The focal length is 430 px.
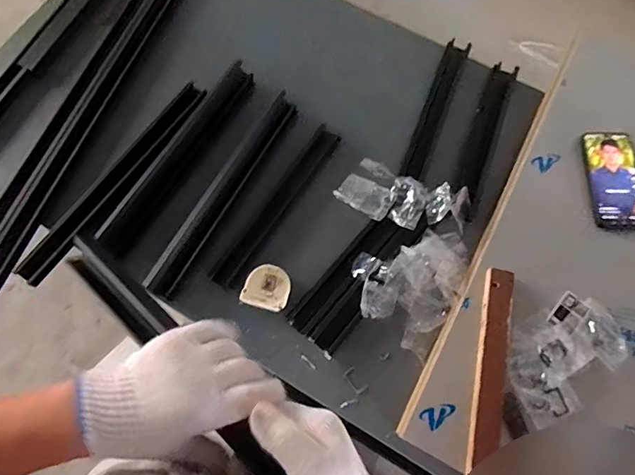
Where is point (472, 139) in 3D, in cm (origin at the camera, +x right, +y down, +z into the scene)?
(26.4, -16.7, 76.0)

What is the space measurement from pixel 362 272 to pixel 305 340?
133 mm

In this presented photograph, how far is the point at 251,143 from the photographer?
0.707 meters

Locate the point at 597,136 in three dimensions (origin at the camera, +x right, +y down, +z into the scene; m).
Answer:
(0.439, -0.157, 0.708)

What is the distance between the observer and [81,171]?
28.39 inches

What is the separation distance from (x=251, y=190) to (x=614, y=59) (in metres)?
1.591

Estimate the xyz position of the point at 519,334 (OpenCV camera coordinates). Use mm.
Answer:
(279, 136, 607)

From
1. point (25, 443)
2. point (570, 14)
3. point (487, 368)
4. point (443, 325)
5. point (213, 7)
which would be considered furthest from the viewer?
point (570, 14)

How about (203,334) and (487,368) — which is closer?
(203,334)

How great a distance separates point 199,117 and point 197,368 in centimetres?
50.7

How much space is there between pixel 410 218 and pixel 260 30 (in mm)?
443

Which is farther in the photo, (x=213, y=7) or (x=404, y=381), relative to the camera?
(x=213, y=7)

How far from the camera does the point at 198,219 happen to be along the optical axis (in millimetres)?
667

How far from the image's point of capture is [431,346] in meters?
0.640

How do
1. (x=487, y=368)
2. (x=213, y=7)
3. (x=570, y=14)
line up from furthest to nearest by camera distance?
(x=570, y=14) → (x=213, y=7) → (x=487, y=368)

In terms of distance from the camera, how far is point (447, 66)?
2.616 feet

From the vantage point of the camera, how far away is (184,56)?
801mm

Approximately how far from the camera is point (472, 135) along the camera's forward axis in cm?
75.5

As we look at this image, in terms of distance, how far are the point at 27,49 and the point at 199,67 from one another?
33.6 cm

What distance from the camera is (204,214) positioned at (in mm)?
672

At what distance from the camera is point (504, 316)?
602 millimetres

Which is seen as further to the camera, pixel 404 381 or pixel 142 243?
pixel 142 243

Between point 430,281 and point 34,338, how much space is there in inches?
55.30
